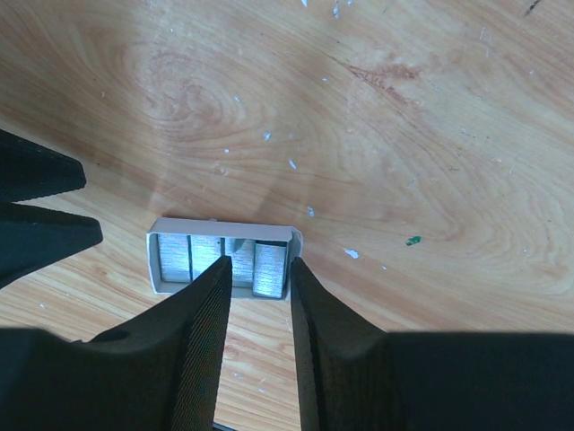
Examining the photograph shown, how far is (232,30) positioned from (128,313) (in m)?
0.137

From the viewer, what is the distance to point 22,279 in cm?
17.7

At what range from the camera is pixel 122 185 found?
15.2cm

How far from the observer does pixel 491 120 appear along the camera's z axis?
13.5 cm

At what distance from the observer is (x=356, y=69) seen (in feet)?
0.422

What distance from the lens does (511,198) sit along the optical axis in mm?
149

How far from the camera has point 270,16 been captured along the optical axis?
12.2 cm

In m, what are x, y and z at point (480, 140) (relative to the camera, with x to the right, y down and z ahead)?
(0.069, -0.027, 0.139)

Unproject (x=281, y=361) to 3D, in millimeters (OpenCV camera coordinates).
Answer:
(-3, 74, 196)

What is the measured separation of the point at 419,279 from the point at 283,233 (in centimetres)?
6.4

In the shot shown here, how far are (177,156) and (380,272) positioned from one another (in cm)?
9.7

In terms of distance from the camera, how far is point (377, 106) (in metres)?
0.134

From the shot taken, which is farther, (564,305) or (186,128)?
(564,305)

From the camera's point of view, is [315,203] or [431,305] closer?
[315,203]

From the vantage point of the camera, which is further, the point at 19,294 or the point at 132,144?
the point at 19,294

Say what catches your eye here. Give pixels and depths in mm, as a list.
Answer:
- wooden table [456,135]: 138 mm
- small white tray [221,224]: 155 mm

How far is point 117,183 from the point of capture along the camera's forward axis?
0.151m

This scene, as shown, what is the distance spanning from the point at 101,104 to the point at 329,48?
83 millimetres
